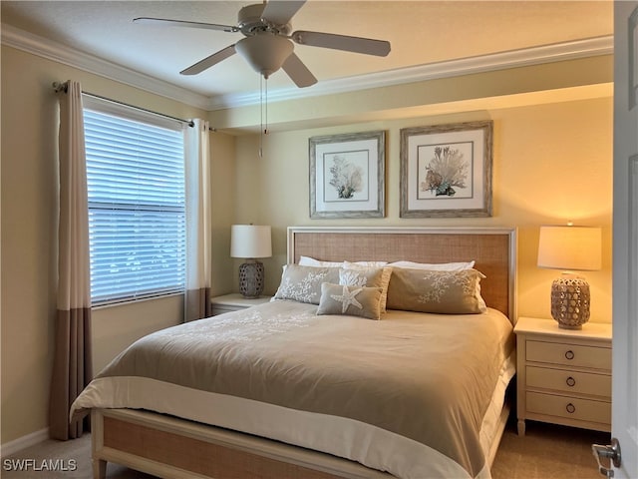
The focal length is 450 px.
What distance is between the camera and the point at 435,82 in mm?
3449

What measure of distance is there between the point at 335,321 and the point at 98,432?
1509mm

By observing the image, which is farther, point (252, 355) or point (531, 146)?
point (531, 146)

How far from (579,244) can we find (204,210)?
3060mm

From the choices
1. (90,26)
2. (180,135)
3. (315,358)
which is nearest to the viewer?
(315,358)

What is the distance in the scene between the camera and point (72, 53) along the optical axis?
3.13 meters

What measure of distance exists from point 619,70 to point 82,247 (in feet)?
10.3

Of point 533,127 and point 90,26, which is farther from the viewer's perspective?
point 533,127

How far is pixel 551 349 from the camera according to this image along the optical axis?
2996 mm

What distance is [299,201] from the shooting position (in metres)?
4.49

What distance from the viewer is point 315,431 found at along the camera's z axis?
1.94 metres

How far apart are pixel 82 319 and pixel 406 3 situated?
287cm

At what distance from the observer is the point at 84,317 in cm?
313

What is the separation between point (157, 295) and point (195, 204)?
0.89 m

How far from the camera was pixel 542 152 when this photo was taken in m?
3.48

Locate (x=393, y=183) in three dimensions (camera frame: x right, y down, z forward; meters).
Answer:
(0.66, -0.50, 4.03)

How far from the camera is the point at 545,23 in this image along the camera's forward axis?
2.68 m

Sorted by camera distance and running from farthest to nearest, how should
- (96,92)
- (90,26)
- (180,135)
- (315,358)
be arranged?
(180,135) → (96,92) → (90,26) → (315,358)

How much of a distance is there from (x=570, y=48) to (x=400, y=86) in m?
1.18

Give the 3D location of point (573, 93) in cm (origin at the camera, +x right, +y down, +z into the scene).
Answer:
(179, -103, 317)

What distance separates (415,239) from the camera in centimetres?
386

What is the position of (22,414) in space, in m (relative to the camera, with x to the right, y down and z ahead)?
(-1.91, 1.13, 2.90)

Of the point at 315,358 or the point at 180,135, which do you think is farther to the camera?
the point at 180,135
